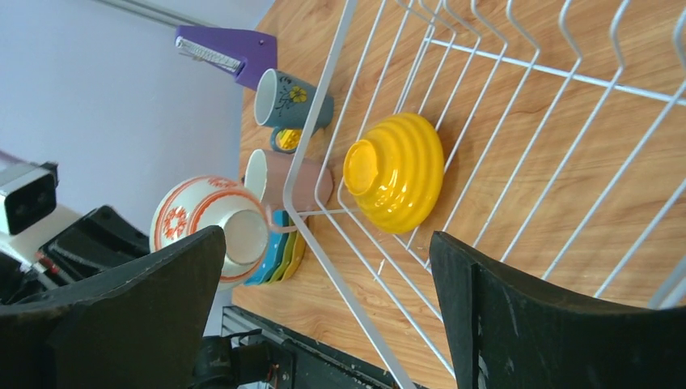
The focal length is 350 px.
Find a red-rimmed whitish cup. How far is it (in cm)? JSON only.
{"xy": [208, 200], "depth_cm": 29.2}
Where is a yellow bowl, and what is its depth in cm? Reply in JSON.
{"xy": [394, 158], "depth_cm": 31.9}
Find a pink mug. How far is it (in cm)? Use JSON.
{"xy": [268, 168], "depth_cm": 44.7}
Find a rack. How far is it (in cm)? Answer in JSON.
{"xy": [544, 84], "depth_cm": 27.6}
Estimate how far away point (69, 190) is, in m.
0.732
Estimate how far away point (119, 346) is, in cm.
7.9
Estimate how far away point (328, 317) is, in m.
0.500
